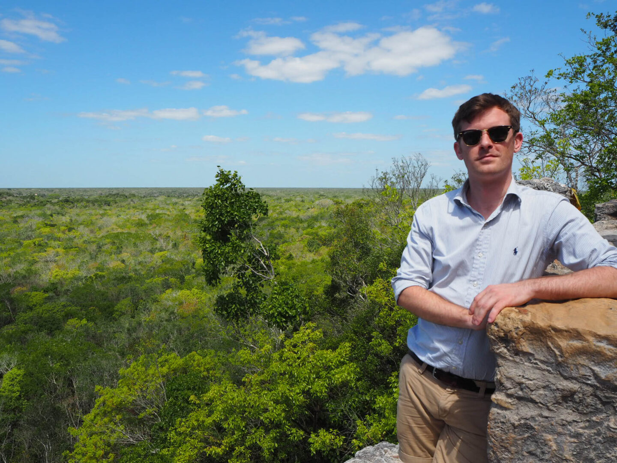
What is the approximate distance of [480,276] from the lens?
78.5 inches

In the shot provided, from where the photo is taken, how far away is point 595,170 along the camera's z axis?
12328 millimetres

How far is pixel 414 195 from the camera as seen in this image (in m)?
15.9

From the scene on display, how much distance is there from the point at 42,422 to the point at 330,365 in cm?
964

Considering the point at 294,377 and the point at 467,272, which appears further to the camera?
the point at 294,377

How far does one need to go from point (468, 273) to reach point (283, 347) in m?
10.5

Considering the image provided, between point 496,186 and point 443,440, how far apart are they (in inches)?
52.8

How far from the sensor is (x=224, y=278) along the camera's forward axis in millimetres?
22438

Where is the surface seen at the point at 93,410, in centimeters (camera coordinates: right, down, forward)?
(-592, 493, 1111)

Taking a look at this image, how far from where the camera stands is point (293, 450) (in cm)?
955

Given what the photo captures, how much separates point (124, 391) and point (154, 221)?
108 feet

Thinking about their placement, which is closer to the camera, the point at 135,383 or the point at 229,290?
the point at 135,383

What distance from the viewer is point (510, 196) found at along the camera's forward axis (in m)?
2.01

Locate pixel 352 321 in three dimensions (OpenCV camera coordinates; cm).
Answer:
(141, 290, 1296)

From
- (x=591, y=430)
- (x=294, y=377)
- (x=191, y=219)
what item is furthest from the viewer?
(x=191, y=219)

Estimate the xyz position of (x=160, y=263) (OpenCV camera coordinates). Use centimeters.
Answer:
(-1015, 221, 2756)

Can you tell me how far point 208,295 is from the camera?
20.4 m

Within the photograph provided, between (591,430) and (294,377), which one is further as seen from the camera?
(294,377)

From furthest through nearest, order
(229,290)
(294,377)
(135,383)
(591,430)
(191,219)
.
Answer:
1. (191,219)
2. (229,290)
3. (135,383)
4. (294,377)
5. (591,430)

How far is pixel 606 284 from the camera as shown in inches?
70.1

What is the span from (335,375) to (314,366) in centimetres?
52

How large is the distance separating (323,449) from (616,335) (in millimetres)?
8289

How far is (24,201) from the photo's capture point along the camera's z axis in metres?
62.1
